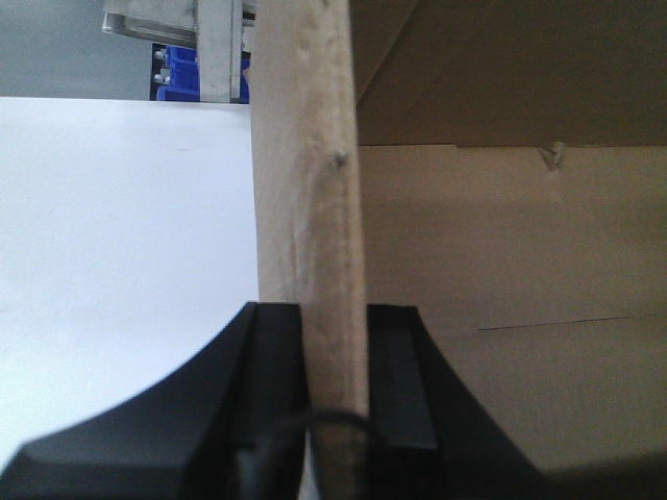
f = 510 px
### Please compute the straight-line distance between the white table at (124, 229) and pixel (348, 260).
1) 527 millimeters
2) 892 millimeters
1

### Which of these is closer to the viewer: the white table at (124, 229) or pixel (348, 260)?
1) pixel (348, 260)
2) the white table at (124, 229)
1

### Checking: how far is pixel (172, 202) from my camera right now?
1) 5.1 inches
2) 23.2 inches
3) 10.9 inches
2

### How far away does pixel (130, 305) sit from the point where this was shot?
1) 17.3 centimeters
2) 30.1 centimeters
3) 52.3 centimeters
3

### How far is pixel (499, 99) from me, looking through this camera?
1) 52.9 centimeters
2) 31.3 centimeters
2

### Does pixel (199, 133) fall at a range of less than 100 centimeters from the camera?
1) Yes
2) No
1

